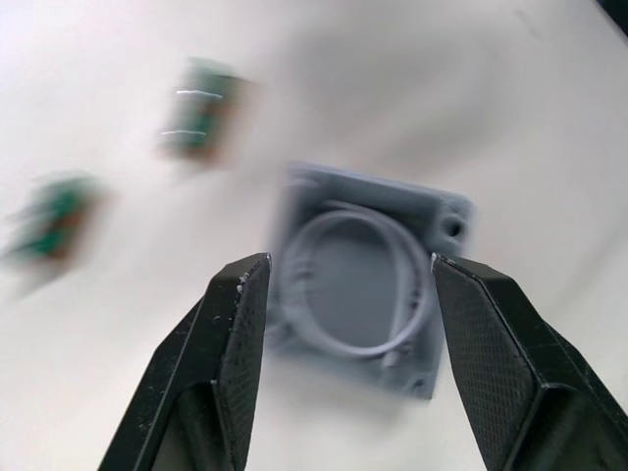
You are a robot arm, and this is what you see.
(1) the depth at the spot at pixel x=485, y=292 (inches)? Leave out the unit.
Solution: 2.8
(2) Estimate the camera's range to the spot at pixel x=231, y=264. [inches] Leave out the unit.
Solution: 3.4
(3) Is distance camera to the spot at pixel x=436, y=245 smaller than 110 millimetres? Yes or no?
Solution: No.
